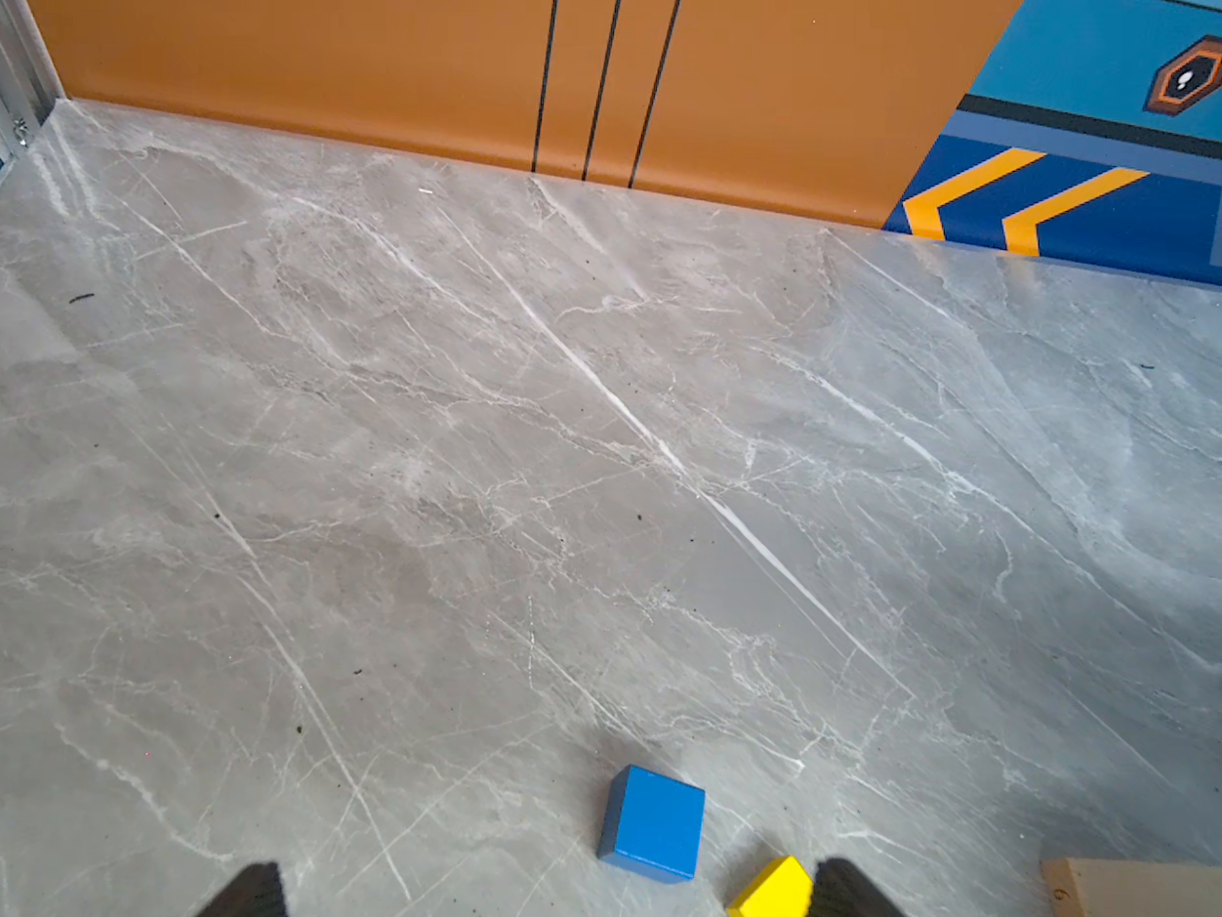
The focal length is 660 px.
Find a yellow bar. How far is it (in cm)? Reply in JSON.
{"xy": [1018, 229], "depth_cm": 51.5}
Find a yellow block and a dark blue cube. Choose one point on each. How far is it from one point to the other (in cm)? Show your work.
Yellow block: at (771, 908), depth ≈ 24.2 cm
Dark blue cube: at (654, 811), depth ≈ 23.9 cm
Difference in the image plane ≈ 5.7 cm
Depth difference = 24.2 - 23.9 = 0.3 cm
Straight-line distance = sqrt(difference in the image plane^2 + depth difference^2) = sqrt(5.7^2 + 0.3^2) = 5.7 cm
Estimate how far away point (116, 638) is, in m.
0.268
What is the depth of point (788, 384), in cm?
39.2
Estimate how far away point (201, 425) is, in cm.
32.1
